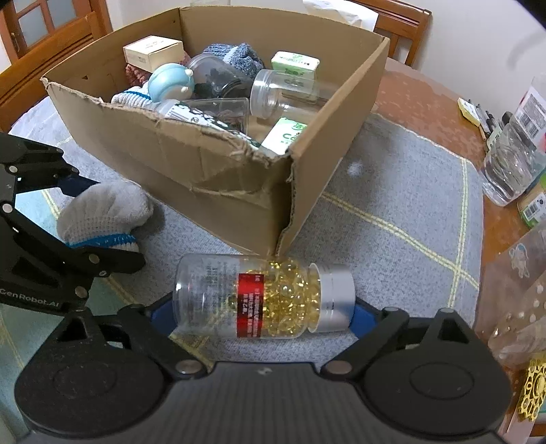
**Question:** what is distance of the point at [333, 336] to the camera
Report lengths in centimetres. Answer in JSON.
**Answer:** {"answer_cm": 14.6}

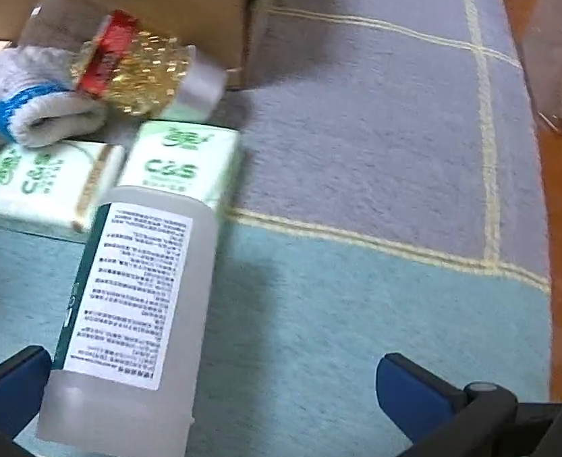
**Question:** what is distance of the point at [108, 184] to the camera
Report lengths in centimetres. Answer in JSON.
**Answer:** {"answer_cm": 20.3}

